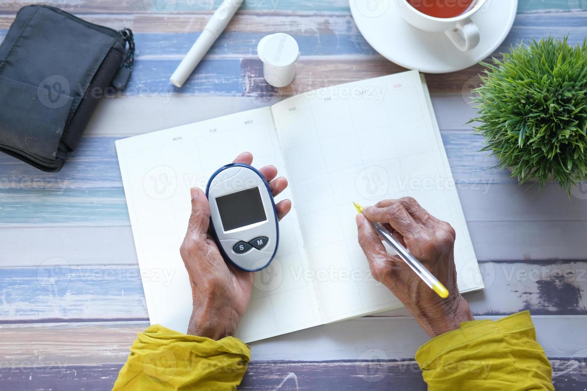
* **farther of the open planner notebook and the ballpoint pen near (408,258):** The open planner notebook.
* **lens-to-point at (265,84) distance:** 60.7 centimetres.
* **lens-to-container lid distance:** 55.2 centimetres.
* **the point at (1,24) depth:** 60.9 centimetres.
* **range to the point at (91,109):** 58.9 centimetres.
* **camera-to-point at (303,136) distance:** 58.1 centimetres.
